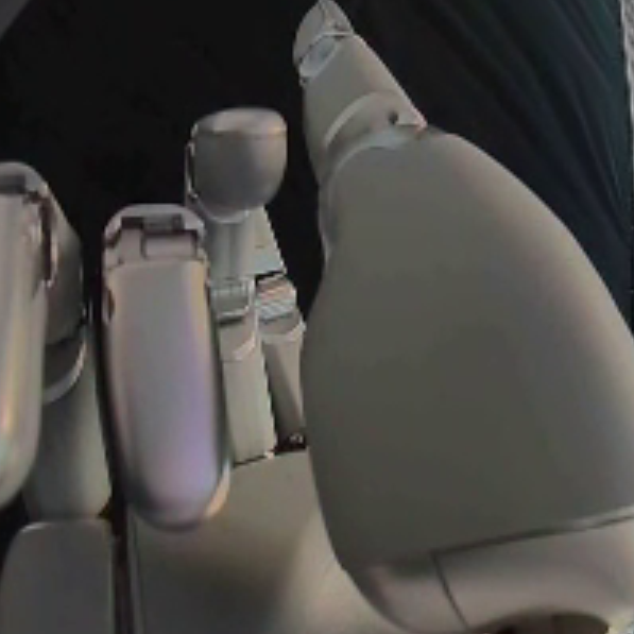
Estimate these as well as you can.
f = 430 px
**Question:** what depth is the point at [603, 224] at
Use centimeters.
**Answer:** 123.4 cm from the camera.

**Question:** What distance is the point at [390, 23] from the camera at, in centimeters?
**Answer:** Estimated at 85.5 cm.

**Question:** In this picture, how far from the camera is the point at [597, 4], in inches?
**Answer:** Close to 60.2 in.

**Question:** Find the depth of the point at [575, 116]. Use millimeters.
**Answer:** I'd estimate 1230 mm.

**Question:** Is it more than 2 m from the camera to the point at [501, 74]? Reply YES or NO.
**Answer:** NO

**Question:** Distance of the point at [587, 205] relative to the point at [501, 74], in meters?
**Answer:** approx 0.477 m

